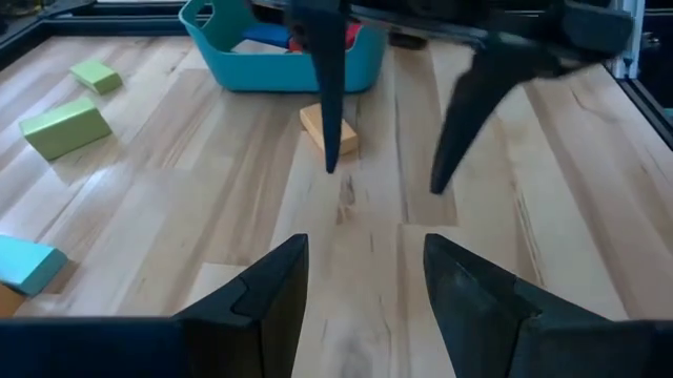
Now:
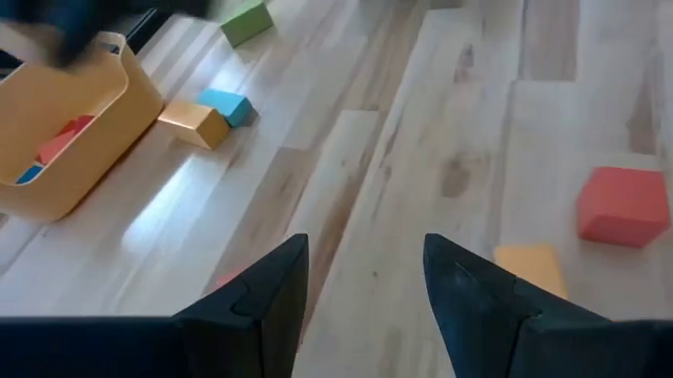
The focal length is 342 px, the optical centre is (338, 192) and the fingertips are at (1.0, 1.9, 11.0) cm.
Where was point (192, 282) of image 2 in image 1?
out of view
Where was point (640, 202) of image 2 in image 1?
out of view
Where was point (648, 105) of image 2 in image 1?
[527, 255]
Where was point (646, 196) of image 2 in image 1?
out of view
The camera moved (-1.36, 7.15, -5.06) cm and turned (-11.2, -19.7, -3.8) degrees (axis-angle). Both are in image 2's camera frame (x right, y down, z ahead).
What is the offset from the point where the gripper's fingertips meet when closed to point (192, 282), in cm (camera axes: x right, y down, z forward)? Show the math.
Same point in image 1: out of view, so can't triangulate
Estimated depth ~ 25.4 cm
Right of the camera = (x - centre x) * depth / focal length = (192 - 338) * 25.4 / 342 = -10.8 cm
Down from the camera = (y - centre y) * depth / focal length = (282 - 192) * 25.4 / 342 = 6.7 cm
From the fingertips = (right, down, depth) - fingertips = (-10.8, 6.7, 25.4) - (1.0, 1.9, 11.0) = (-11.8, 4.8, 14.4) cm
Between the fingers? no
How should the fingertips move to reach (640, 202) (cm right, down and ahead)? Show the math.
Same point in image 1: out of view, so can't triangulate
Estimated depth ~ 16.7 cm
Right of the camera ~ 15.0 cm
Down from the camera ~ 0.5 cm
From the fingertips = (right, down, depth) - fingertips = (15.0, 0.5, 16.7) - (1.0, 1.9, 11.0) = (14.0, -1.4, 5.7) cm
Between the fingers? no
